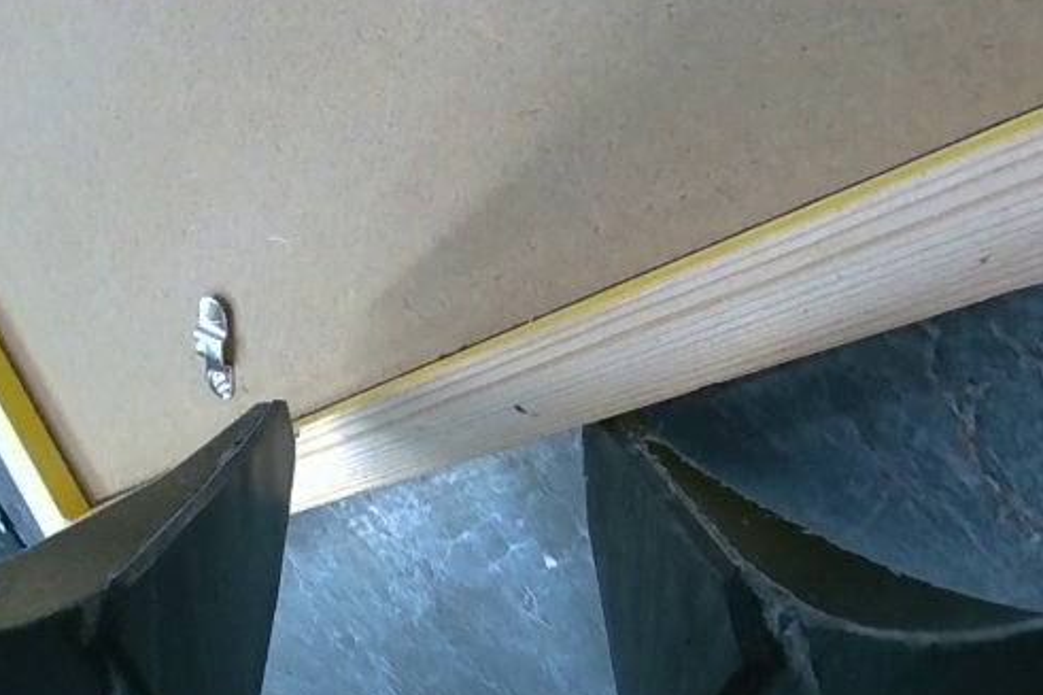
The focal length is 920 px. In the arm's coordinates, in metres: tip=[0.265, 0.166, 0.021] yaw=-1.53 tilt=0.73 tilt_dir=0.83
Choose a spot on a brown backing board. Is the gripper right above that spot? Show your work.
Brown backing board: at (368, 64)
Spot straight below the gripper: (453, 409)
Gap right in the image ≈ -0.018 m
Gap up in the image ≈ 0.054 m
Image right, in the arm's axes = (cos(yaw), sin(yaw)) = (cos(-1.53), sin(-1.53)) = (0.041, -0.999)
Image up, in the arm's axes = (-sin(yaw), cos(yaw)) = (0.999, 0.041)
Move = gap right × image right + gap up × image up = -0.018 × (0.041, -0.999) + 0.054 × (0.999, 0.041) = (0.053, 0.020) m
Target = tip + move = (0.265, 0.166) + (0.053, 0.020) = (0.318, 0.186) m
Length of the move = √(0.053² + 0.020²) = 0.057 m
Lined up (within 0.02 m)? 0.057 ≥ 0.02, so no
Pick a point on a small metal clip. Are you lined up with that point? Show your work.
Small metal clip: at (211, 313)
Spot straight below the gripper: (453, 409)
Gap right in the image ≈ -0.060 m
Gap up in the image ≈ 0.002 m
Image right, in the arm's axes = (cos(yaw), sin(yaw)) = (cos(-1.53), sin(-1.53)) = (0.041, -0.999)
Image up, in the arm's axes = (-sin(yaw), cos(yaw)) = (0.999, 0.041)
Move = gap right × image right + gap up × image up = -0.060 × (0.041, -0.999) + 0.002 × (0.999, 0.041) = (0.000, 0.060) m
Target = tip + move = (0.265, 0.166) + (0.000, 0.060) = (0.265, 0.226) m
Length of the move = √(0.000² + 0.060²) = 0.060 m
Lined up (within 0.02 m)? 0.060 ≥ 0.02, so no
